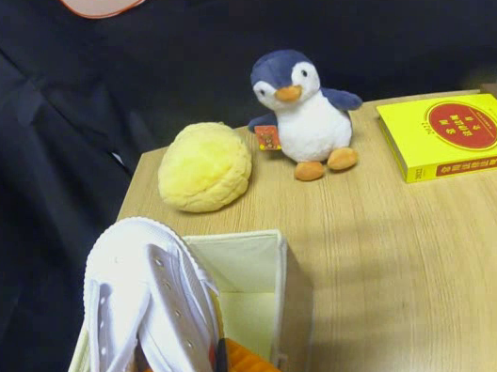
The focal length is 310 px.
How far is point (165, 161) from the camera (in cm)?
49.4
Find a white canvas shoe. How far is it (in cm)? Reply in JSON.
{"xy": [146, 307], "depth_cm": 11.7}
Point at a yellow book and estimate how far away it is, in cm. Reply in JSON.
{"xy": [454, 135], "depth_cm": 35.3}
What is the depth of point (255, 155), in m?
0.566
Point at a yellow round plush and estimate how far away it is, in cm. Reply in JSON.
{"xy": [205, 165], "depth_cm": 45.1}
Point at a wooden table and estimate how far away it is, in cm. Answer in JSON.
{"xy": [424, 260], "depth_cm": 31.5}
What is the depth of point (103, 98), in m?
0.828
